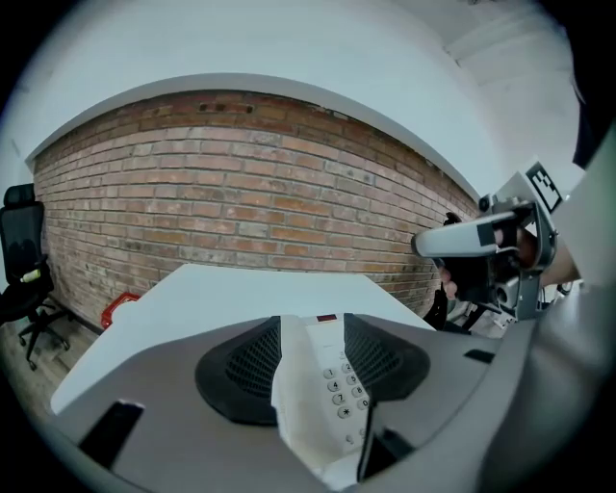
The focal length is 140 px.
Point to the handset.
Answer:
(294, 384)

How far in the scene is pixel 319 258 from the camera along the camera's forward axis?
62.2 centimetres

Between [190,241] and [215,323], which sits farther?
[190,241]

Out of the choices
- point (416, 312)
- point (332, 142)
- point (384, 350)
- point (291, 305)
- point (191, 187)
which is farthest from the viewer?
point (416, 312)

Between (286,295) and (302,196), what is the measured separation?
1.192 feet

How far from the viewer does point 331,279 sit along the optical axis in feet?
1.941

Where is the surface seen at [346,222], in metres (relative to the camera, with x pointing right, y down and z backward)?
(0.156, -0.098, -0.615)

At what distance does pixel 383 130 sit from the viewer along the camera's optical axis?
0.494 m

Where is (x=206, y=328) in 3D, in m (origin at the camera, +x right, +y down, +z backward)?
(-0.221, 0.178, -0.247)

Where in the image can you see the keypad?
(335, 384)

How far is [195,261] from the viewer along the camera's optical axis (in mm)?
492

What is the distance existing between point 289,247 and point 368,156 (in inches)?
21.07

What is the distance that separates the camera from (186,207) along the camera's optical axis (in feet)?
1.445

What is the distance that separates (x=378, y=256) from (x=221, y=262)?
28.52 inches

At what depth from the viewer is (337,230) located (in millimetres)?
613

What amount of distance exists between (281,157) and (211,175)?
0.269 metres

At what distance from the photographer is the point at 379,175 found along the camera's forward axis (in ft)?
1.977

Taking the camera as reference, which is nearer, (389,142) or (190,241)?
(190,241)

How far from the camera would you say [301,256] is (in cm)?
60.1
